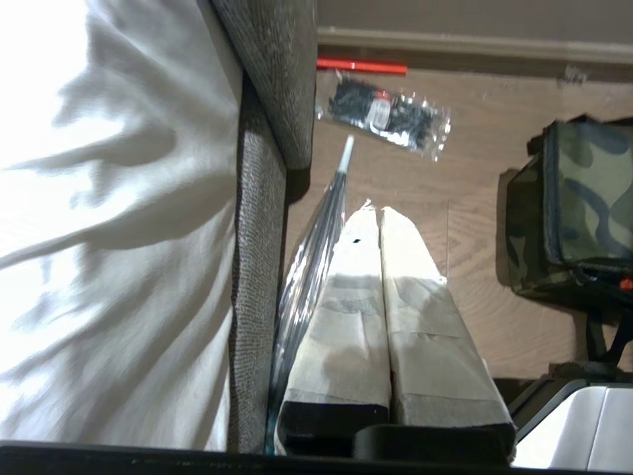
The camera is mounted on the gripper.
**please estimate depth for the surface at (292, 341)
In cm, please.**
roughly 63.2 centimeters

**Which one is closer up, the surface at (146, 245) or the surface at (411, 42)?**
the surface at (146, 245)

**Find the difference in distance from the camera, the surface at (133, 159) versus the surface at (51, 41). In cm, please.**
roughly 3.8 centimeters

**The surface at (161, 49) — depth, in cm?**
roughly 22.7 centimeters

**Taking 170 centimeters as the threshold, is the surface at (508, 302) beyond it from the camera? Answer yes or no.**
no

